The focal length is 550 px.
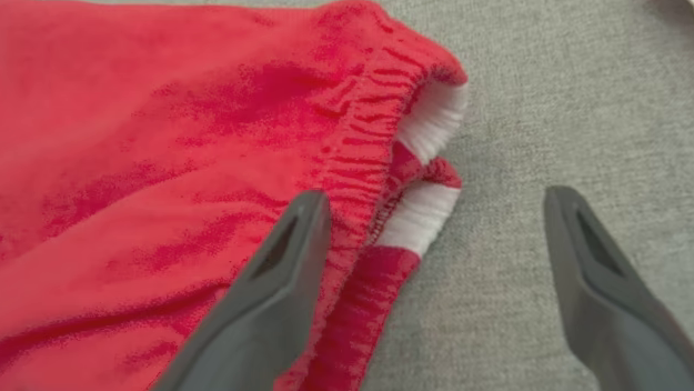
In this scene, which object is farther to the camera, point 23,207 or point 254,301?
point 23,207

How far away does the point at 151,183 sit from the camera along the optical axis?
0.149 metres

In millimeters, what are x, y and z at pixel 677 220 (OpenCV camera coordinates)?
(73, 6, 114)

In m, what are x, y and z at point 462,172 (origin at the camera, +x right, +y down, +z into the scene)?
(0.030, -0.006, 0.143)

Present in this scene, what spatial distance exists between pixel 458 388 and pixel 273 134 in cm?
7.5

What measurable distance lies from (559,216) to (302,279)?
0.046 metres

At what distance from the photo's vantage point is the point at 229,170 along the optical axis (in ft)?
0.450

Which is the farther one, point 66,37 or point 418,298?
point 66,37

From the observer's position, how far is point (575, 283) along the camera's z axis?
83 mm

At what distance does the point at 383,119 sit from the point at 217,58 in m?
0.062

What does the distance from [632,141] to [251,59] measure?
0.325ft

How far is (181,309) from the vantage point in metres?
0.123

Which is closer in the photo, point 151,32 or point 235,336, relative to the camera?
point 235,336

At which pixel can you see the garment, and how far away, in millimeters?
[37,184], 159 millimeters

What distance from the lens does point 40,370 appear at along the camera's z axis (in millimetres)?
122

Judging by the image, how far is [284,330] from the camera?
0.282 ft

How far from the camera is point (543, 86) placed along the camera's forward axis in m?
0.149

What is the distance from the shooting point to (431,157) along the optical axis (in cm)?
12.9
